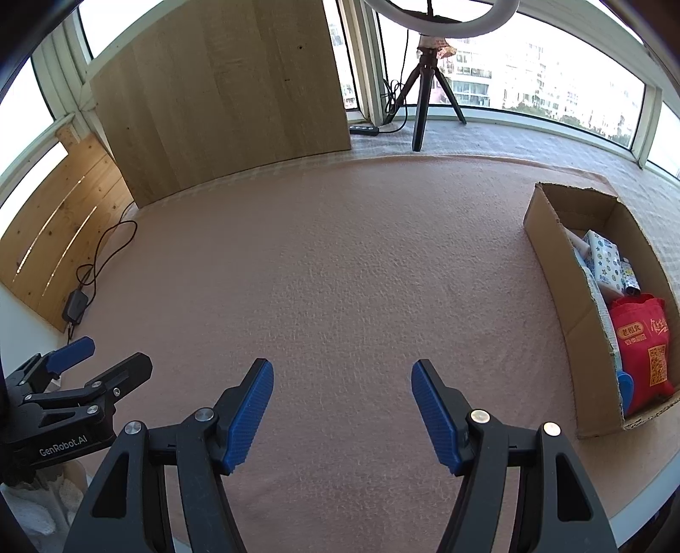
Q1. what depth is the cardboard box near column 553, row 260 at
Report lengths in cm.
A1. Around 19.9 cm.

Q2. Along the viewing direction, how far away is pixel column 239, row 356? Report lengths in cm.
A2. Around 23.8 cm.

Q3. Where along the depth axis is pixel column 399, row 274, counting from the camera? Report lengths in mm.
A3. Around 256 mm.

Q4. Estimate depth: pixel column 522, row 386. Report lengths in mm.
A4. Around 174 mm.

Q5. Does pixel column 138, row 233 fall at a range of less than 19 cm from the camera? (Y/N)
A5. N.

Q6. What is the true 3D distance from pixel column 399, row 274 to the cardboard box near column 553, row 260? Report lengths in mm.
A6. Around 166 mm.

